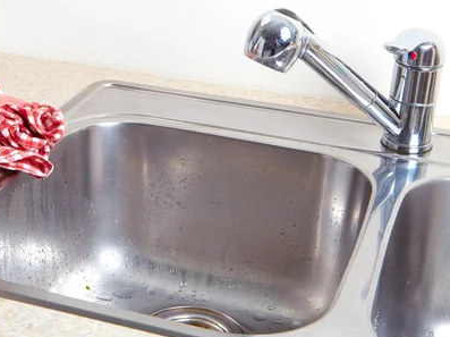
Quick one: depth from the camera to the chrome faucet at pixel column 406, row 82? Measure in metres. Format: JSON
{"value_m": 1.43}
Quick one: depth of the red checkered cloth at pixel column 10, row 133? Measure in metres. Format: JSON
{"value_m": 1.43}
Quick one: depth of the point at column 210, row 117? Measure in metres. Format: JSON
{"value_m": 1.55}
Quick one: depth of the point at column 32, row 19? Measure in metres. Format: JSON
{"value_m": 1.72}
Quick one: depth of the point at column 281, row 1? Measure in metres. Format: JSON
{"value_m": 1.57}
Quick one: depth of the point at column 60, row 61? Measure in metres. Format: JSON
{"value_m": 1.72}
